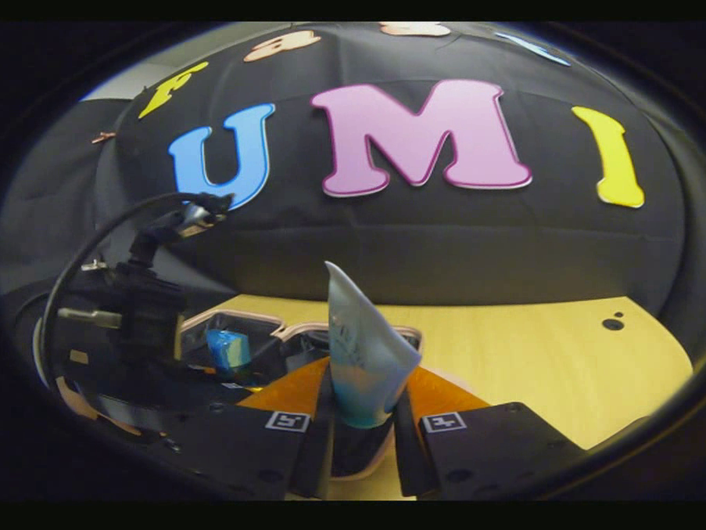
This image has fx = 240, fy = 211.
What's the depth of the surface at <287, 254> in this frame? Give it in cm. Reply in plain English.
The surface at <287, 254> sits about 52.7 centimetres away.

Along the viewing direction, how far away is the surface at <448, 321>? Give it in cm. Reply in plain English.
43.4 centimetres or so.

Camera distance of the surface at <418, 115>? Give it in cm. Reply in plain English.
About 31.3 centimetres.

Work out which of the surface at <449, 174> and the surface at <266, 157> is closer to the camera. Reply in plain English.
That would be the surface at <449, 174>.

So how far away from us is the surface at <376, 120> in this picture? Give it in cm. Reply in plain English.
Approximately 33.6 centimetres.

